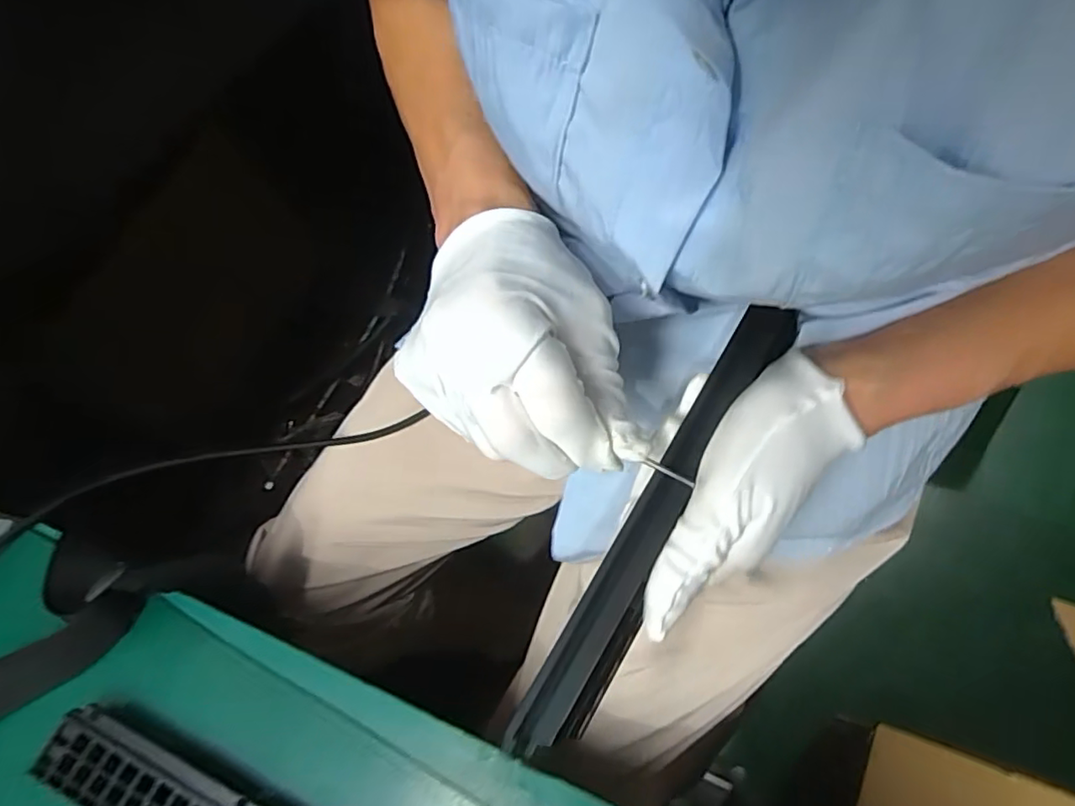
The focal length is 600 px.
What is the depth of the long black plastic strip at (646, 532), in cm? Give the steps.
Endpoints: (785, 309), (526, 760)
Real size ≈ 20.8 cm
Size in the image = sqrt((785 - 526)^2 + (760 - 309)^2) = 520 px
Distance = focal length * real size / size in the image = 600 * 20.8 / 520 = 24.0 cm
